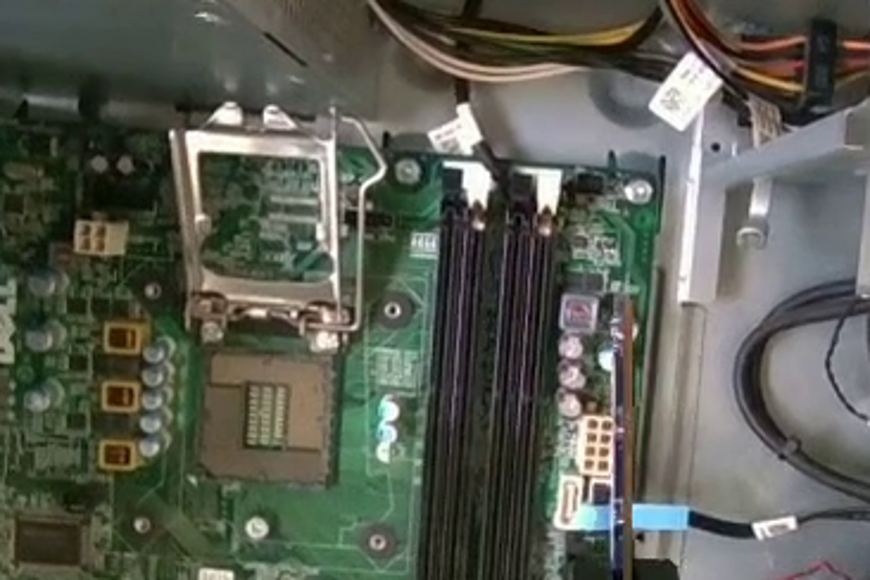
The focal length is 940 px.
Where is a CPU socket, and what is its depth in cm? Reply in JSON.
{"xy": [267, 405], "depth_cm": 29.5}
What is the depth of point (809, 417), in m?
0.32
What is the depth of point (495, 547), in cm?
29.6
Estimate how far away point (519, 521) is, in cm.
29.6
